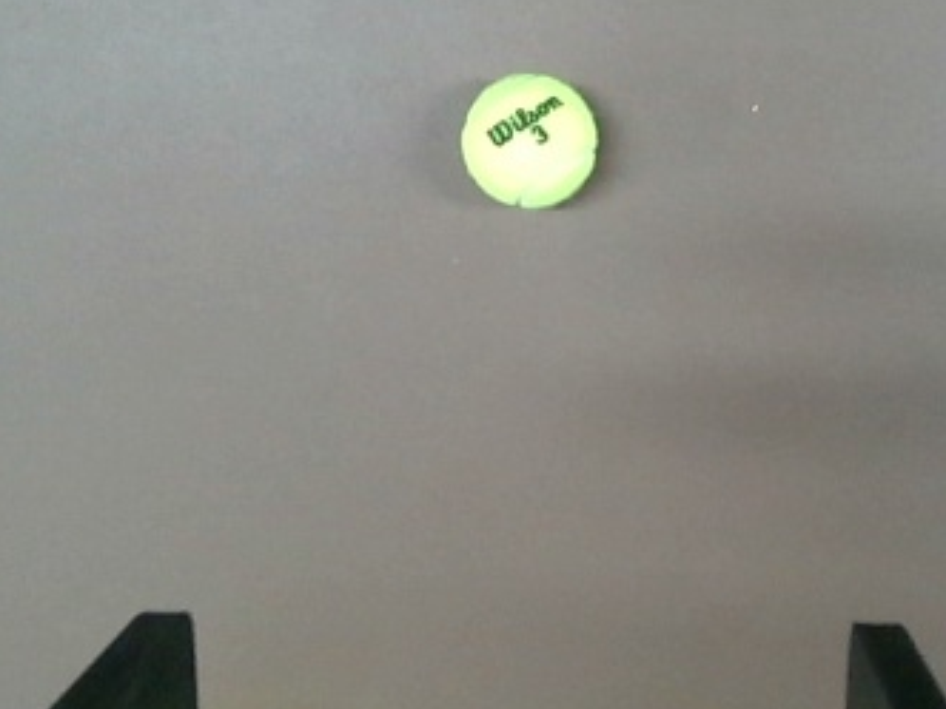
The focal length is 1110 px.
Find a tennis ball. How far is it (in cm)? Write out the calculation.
Pixel: (531, 129)
Edge pixels: (463, 140), (596, 140)
Apparent span = 596 − 463 = 133 px
Real span ≈ 6.7 cm
Distance from the camera = focal length × real span / apparent span = 1110 × 6.7 / 133 = 55.9 cm
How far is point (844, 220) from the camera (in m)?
0.610
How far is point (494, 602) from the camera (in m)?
0.637
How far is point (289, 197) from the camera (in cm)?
60.5
